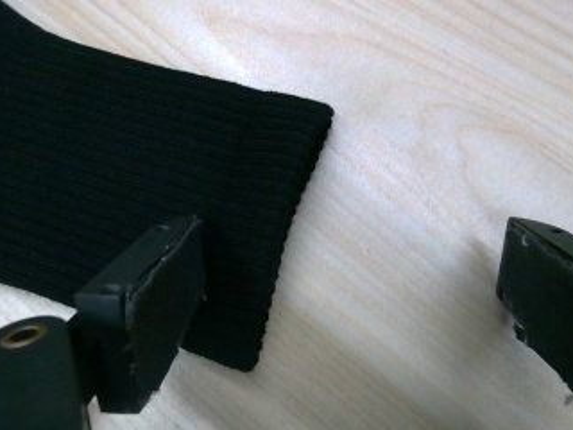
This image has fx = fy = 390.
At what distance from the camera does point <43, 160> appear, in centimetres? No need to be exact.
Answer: 10 centimetres
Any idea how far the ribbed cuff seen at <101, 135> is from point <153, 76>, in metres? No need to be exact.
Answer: 0.02 metres
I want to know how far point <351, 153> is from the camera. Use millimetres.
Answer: 113 millimetres
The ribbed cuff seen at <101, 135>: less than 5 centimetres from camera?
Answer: no
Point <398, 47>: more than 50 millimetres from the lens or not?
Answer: yes
